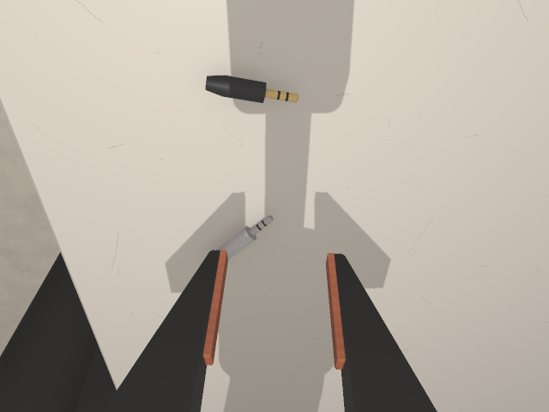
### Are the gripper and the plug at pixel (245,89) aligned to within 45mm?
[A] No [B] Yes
[B] Yes

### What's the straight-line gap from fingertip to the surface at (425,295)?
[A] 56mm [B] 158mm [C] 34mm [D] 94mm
[B] 158mm

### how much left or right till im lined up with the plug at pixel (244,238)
left: 17mm

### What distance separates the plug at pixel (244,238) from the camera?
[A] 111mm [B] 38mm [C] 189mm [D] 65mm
[C] 189mm

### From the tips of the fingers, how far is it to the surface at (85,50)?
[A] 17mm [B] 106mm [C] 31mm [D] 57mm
[B] 106mm

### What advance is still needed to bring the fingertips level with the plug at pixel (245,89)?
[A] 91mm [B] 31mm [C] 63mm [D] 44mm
[C] 63mm

